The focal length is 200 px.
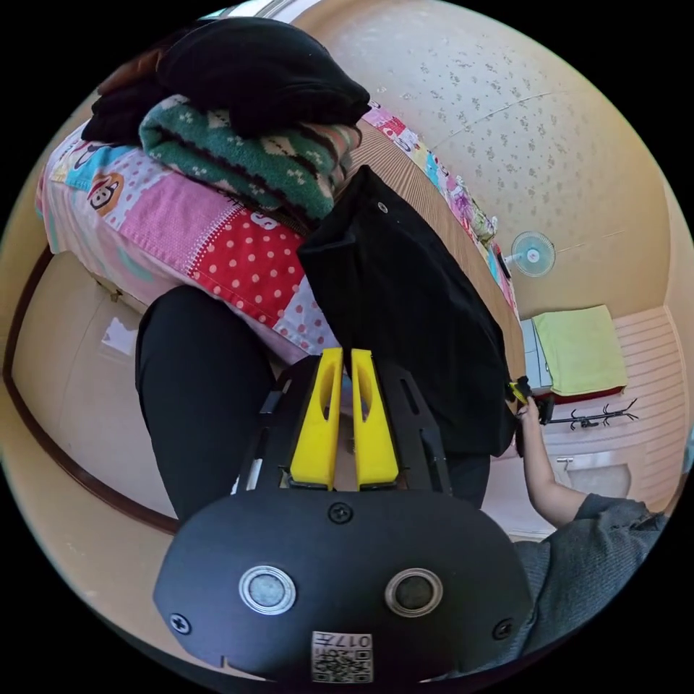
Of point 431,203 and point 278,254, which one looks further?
point 431,203

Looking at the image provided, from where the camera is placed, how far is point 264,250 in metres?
0.226

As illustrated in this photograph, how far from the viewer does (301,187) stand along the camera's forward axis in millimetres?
179

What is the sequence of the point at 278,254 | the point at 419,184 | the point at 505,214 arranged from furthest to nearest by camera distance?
the point at 505,214 → the point at 419,184 → the point at 278,254

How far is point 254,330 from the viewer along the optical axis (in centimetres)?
24.7

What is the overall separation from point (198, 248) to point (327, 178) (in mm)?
183

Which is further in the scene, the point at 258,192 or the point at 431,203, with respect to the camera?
the point at 431,203

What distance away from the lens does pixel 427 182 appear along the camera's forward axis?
28.38 inches

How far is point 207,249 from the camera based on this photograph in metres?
0.189

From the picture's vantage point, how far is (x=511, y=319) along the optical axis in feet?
3.630

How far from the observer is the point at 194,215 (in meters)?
0.173

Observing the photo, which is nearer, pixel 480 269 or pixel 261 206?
pixel 261 206

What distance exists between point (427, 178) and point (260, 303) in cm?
106.6

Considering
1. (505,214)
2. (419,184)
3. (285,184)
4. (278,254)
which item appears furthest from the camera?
(505,214)

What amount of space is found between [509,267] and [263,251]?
2092 millimetres

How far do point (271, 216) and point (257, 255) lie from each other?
0.070m

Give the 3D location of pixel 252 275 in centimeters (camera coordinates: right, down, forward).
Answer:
(-11.7, -9.6, 22.1)

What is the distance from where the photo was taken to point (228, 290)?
0.690ft

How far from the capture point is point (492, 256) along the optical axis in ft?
3.980

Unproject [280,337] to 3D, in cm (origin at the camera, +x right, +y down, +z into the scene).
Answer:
(-9.0, -2.2, 25.6)

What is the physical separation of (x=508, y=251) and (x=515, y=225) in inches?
11.16

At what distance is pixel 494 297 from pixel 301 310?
3.627 feet

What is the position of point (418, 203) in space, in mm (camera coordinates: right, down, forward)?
(245, -532, 583)
